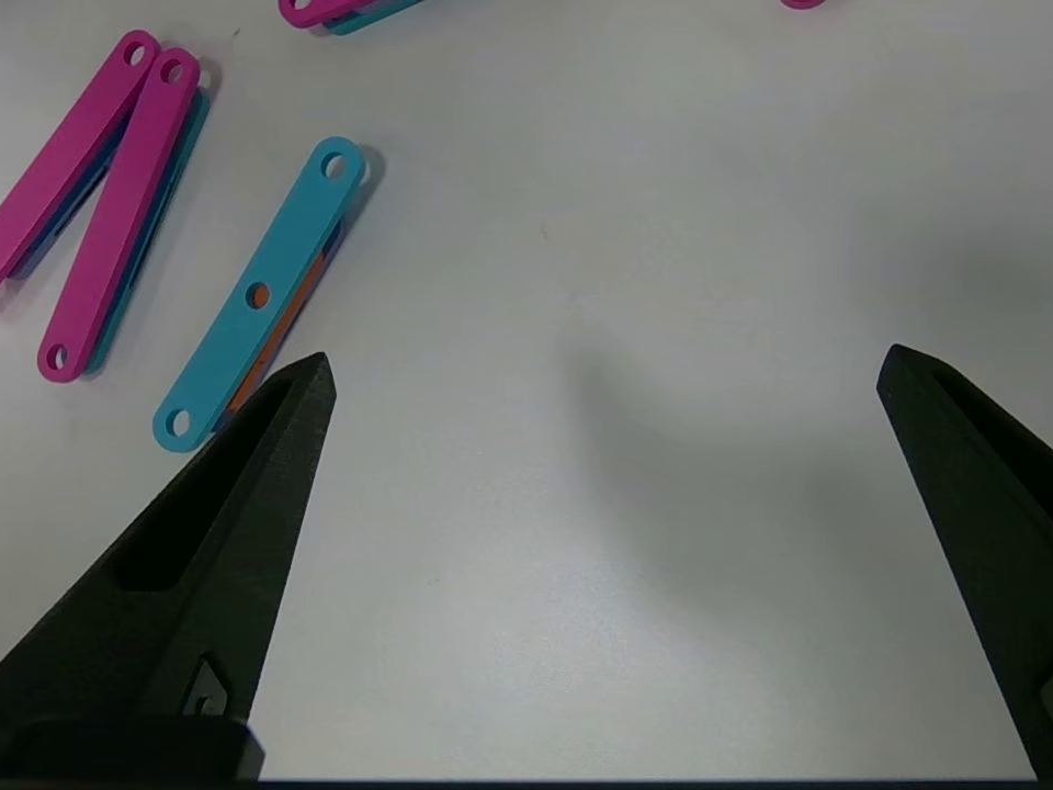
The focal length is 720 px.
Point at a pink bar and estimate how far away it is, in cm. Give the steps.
Location: (169, 86)
Endpoints: (53, 381), (184, 51)
Size in the image = √((184 - 53)² + (381 - 51)²) = 355 px
True size ≈ 12.8 cm
Distance from the camera = focal length × true size / size in the image = 720 × 12.8 / 355 = 26.0 cm
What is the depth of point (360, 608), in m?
0.224
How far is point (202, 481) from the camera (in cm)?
9.0
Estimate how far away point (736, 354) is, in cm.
20.6
